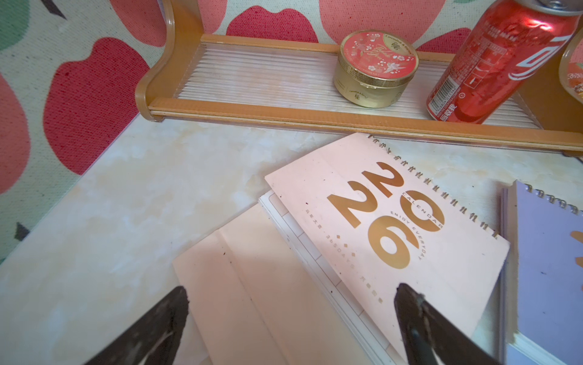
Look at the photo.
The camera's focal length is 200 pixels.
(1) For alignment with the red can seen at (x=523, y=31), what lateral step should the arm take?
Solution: Right 0.187 m
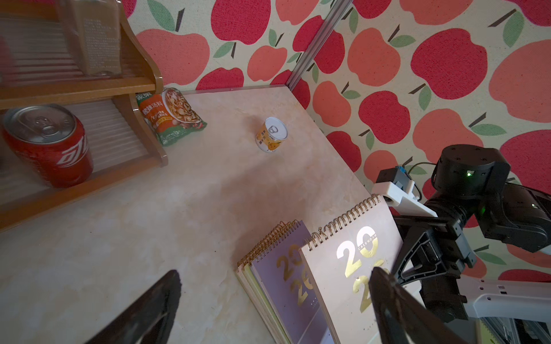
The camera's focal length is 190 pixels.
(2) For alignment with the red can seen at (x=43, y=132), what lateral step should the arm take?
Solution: Left 0.253 m
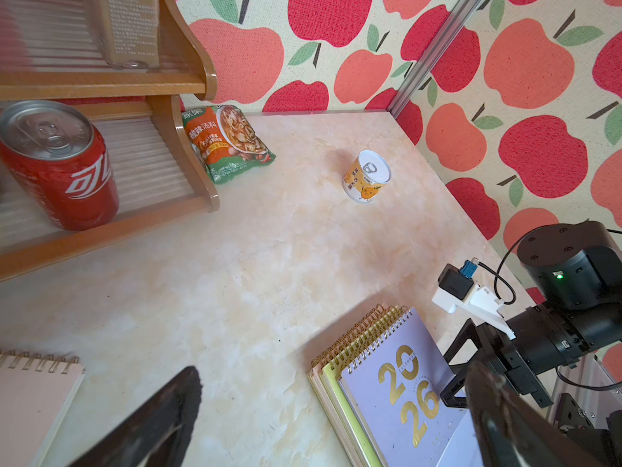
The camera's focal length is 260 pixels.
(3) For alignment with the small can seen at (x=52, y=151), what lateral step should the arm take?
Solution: Left 0.210 m
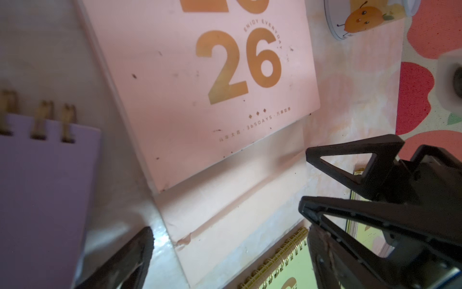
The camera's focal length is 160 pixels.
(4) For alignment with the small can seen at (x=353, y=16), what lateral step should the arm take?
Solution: Right 0.132 m
